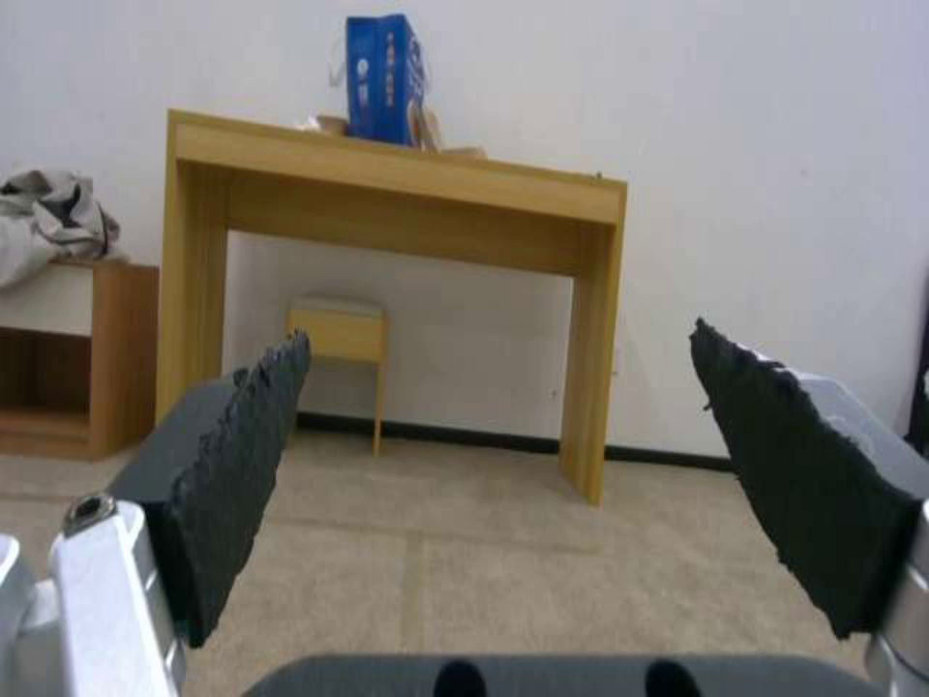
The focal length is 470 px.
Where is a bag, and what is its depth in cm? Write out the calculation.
Pixel: (385, 71)
Endpoints: (346, 82), (424, 80)
Size in pixels = √((424 − 346)² + (82 − 80)²) = 78 px
Actual size ≈ 25.6 cm
Depth = focal length × actual size ÷ size in pixels = 470 × 25.6 ÷ 78 = 154.3 cm
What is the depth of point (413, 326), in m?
1.93
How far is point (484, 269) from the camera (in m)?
1.94
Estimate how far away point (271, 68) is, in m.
1.82
